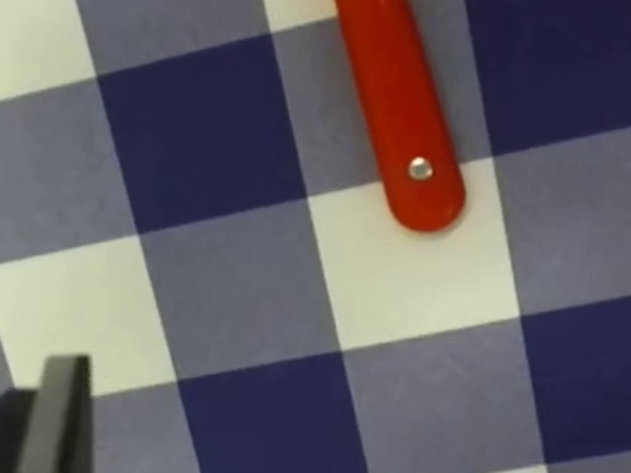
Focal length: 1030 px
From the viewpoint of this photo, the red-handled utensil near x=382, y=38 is 237mm away.
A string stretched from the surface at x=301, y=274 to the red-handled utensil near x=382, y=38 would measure 61mm.
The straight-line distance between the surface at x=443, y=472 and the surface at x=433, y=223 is 69mm.
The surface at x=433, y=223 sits 247mm from the camera.
